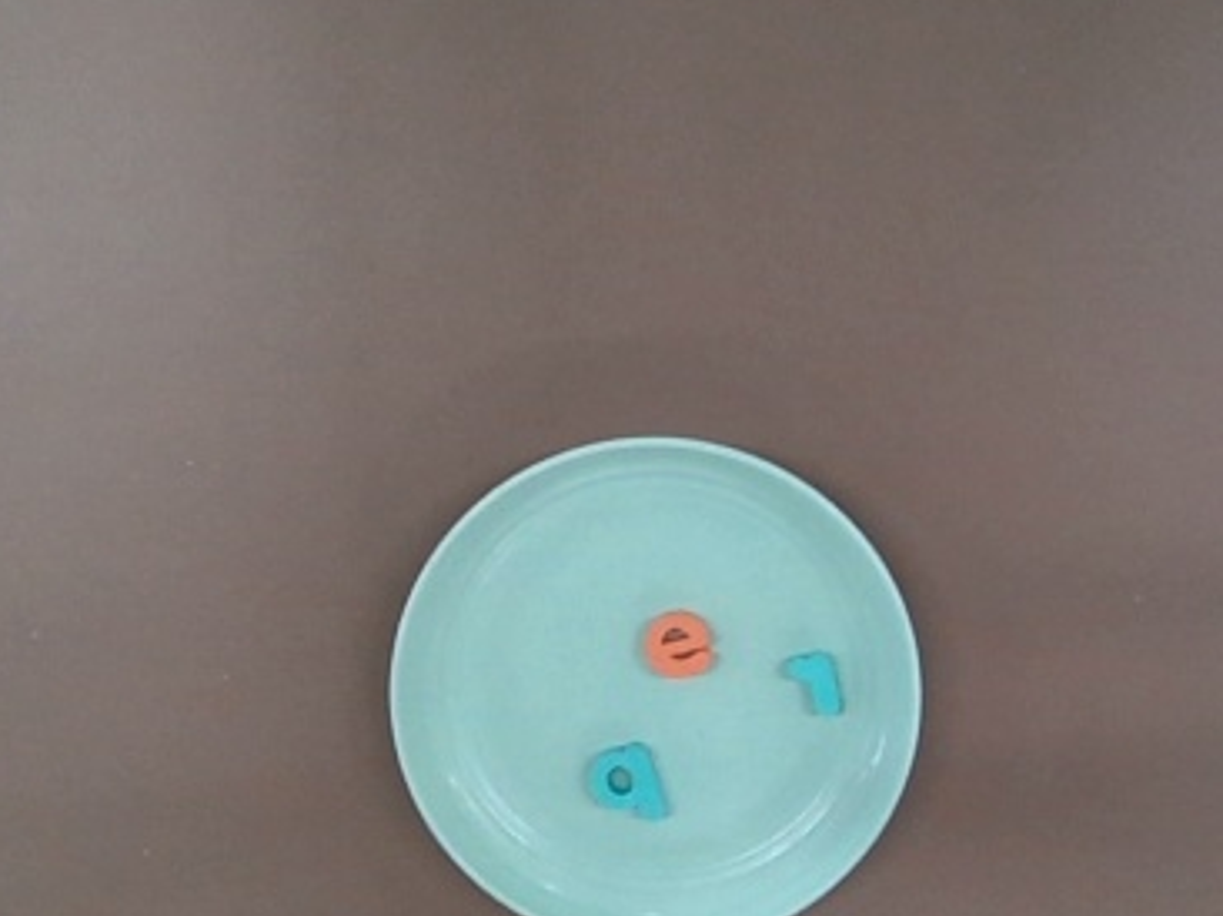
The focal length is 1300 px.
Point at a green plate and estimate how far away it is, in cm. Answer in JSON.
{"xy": [643, 810], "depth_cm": 51.6}
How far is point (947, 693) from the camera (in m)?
0.510
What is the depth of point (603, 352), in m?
0.487
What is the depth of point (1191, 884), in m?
0.524
